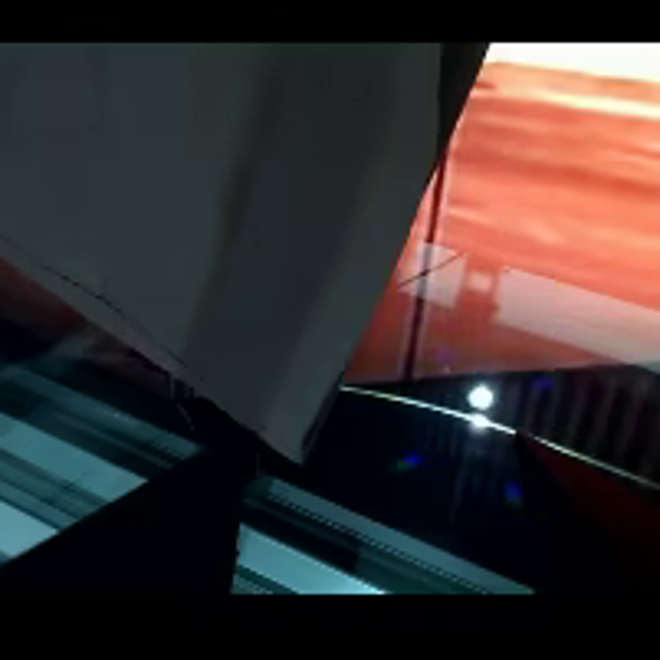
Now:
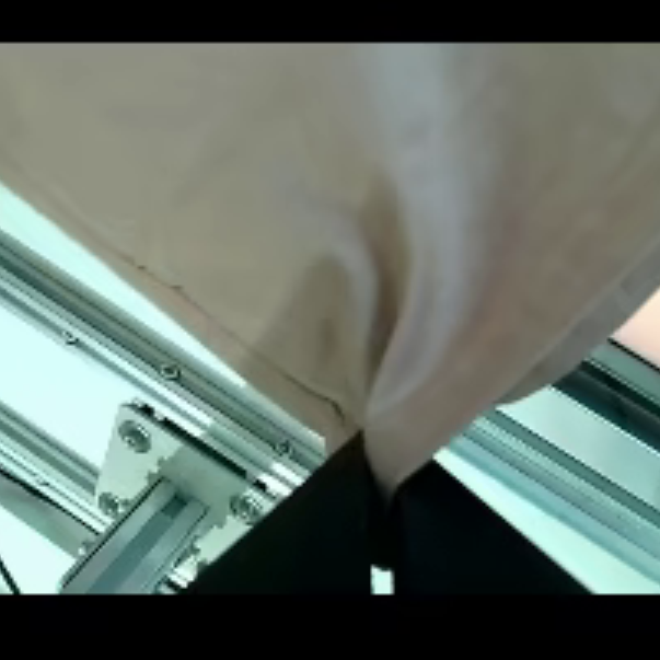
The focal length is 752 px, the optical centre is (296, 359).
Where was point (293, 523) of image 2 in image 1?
on the gripper
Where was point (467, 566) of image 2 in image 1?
on the gripper
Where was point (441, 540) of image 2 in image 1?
on the gripper
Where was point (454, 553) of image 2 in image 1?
on the gripper
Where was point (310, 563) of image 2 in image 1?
on the gripper
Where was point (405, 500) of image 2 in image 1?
on the gripper
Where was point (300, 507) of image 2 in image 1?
on the gripper
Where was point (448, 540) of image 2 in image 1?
on the gripper
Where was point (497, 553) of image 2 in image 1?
on the gripper
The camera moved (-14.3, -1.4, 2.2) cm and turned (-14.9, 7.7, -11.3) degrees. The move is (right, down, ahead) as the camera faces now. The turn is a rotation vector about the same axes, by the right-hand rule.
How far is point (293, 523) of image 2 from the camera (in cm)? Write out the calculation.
Same point in image 1: it moves with the camera, so can't triangulate
Depth by eye ≈ 11.8 cm
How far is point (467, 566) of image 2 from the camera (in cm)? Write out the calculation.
Same point in image 1: it moves with the camera, so can't triangulate
Depth by eye ≈ 10.5 cm
